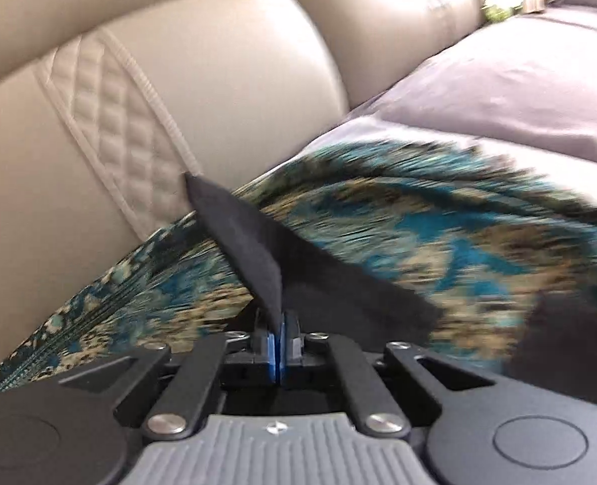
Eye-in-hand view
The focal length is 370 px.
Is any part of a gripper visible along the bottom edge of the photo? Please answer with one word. Yes
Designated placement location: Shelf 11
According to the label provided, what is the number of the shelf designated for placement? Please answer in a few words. Shelf 11
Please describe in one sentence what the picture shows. A black and grey gripper is positioned at a piece of dark fabric above a teal and tan patterned cover, with a padded beige surface and mauve cloth in the background.
the point at (x=1, y=124) further from lens than the mauve cloth at (x=533, y=92)
Answer yes or no. No.
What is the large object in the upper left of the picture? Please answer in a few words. A padded beige headboard or backrest
How far off is the point at (x=507, y=234) from the point at (x=458, y=247) in m? 0.037
